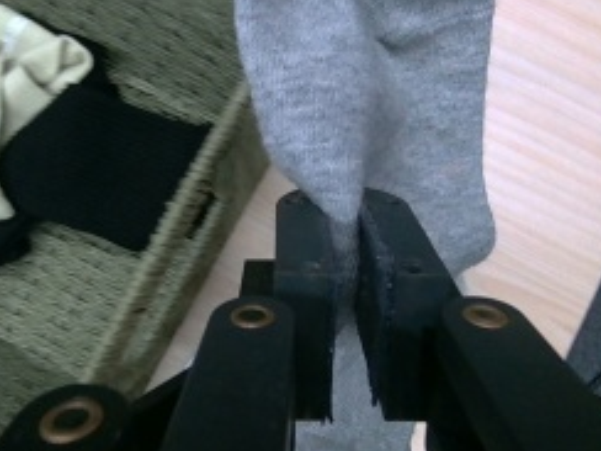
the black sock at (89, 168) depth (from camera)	27.2 cm
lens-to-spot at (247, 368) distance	6.4 cm
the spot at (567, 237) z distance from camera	30.1 cm
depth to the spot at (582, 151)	30.3 cm
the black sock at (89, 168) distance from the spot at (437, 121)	19.9 cm
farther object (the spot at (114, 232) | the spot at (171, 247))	the spot at (114, 232)
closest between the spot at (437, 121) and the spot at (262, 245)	the spot at (437, 121)
